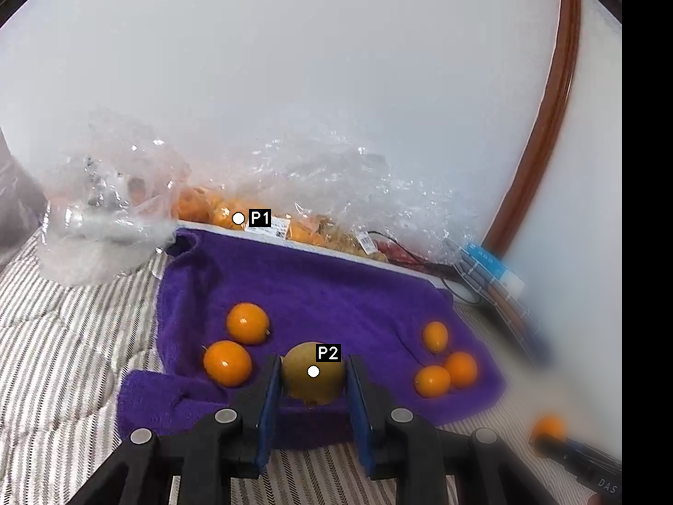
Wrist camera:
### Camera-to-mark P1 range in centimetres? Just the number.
38.5

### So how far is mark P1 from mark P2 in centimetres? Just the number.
31.4

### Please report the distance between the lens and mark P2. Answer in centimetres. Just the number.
10.4

